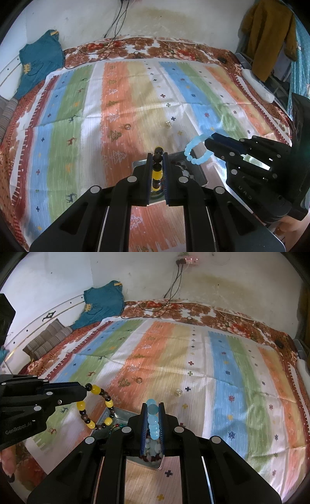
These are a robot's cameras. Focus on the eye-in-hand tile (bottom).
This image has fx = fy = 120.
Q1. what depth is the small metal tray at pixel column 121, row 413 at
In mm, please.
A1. roughly 241 millimeters

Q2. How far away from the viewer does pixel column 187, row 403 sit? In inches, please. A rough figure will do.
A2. roughly 12 inches

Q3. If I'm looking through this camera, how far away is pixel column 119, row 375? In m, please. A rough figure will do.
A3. roughly 0.38 meters

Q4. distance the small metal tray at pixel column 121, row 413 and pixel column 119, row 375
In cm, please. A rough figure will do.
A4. roughly 17 centimeters

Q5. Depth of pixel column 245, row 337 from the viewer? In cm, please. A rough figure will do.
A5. roughly 57 centimeters

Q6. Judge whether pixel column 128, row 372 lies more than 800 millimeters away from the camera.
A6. no

